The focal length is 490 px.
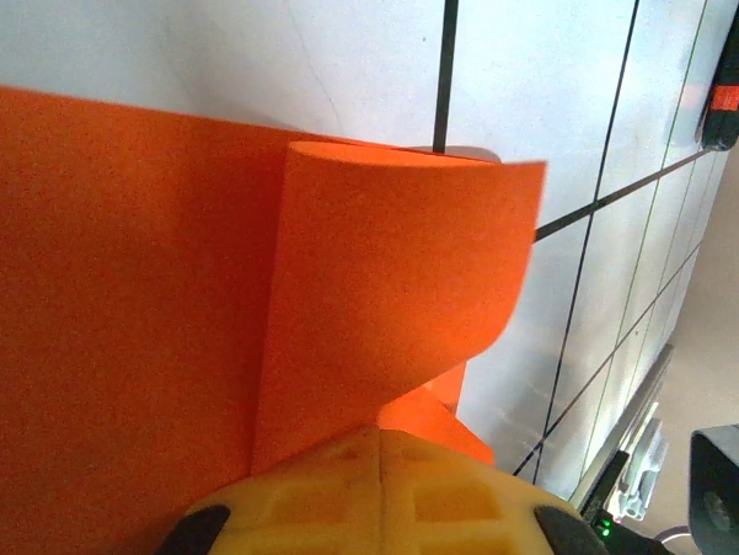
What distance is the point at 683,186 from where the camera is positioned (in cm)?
30.2

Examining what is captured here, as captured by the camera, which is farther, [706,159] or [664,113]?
[706,159]

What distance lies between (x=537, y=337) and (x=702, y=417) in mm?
571

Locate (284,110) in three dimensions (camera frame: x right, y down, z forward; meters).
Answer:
(-0.010, -0.020, 0.059)

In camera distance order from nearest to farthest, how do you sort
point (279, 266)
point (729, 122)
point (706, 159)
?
point (279, 266) → point (729, 122) → point (706, 159)

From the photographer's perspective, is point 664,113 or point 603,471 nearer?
point 664,113

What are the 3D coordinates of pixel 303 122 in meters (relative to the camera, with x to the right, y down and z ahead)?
(-0.008, -0.020, 0.062)

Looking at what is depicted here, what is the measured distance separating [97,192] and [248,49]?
2.2 cm

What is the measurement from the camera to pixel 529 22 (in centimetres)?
9.9

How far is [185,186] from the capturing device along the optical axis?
0.051 meters

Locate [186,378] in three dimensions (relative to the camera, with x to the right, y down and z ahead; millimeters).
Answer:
(-22, 12, 58)

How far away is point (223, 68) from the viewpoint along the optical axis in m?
0.051

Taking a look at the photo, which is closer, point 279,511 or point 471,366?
point 279,511

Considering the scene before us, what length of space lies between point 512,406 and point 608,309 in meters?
0.104

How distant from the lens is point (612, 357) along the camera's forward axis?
0.919 ft

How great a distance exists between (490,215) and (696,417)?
2.182 feet

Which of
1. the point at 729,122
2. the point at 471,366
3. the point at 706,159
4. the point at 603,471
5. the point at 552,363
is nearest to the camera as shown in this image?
the point at 471,366

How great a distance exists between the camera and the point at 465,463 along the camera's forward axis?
7.6 cm

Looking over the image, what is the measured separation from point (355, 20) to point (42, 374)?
0.181 ft

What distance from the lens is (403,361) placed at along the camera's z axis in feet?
0.263

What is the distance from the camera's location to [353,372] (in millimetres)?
74

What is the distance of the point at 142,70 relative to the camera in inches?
1.78

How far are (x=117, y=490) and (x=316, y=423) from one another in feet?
0.094
